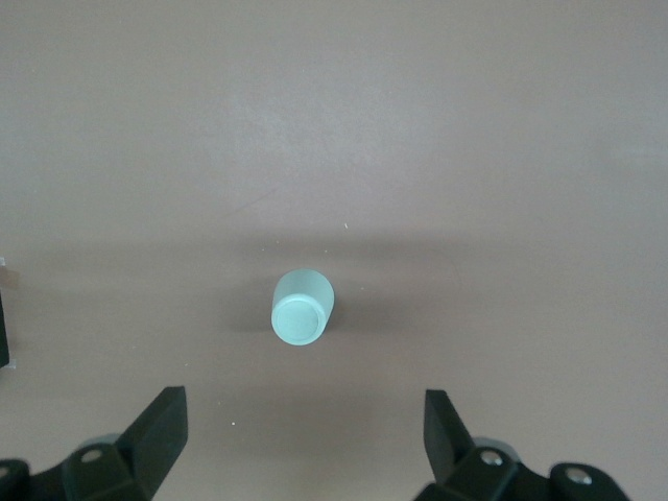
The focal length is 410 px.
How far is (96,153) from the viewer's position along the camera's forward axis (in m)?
0.467

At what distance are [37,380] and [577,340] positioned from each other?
699 mm

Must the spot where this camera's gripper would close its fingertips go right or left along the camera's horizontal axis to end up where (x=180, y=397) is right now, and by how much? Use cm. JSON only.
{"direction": "left", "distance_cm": 4.6}

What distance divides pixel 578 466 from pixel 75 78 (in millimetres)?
560

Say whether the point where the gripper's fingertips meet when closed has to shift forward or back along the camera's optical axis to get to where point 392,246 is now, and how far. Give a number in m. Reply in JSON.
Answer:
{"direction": "forward", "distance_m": 0.328}

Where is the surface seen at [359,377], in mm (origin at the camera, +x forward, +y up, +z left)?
(521, -162, -30)

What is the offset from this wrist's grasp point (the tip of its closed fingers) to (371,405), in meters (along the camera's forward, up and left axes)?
(0.365, -0.142, -0.056)

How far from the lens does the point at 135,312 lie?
1.646 feet

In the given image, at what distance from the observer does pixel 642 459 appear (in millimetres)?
548

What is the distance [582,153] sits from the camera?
475 millimetres

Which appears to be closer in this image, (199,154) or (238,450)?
(199,154)

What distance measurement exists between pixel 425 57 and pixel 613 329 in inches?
16.25

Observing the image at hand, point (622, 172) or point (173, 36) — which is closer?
point (173, 36)

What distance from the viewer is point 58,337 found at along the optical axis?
506mm

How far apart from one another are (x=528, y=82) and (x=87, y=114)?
508 mm

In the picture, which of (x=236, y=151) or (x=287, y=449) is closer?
(x=236, y=151)

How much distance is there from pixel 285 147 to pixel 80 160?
240 millimetres

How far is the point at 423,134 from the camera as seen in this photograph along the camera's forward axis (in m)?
0.468

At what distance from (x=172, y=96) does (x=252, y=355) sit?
324 mm

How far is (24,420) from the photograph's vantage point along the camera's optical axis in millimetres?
526

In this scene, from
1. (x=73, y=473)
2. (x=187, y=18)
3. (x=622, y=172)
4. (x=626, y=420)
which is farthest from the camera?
(x=626, y=420)

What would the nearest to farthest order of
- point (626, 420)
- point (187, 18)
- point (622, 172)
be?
point (187, 18) → point (622, 172) → point (626, 420)

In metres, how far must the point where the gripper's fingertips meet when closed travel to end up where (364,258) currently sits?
0.337

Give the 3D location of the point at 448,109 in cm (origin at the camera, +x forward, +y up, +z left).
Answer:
(46.4, 16.5, -12.9)

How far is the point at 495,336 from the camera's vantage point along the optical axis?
514 millimetres

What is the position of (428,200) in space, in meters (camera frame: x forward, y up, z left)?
(0.482, 0.061, -0.109)

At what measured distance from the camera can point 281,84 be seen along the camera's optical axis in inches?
17.98
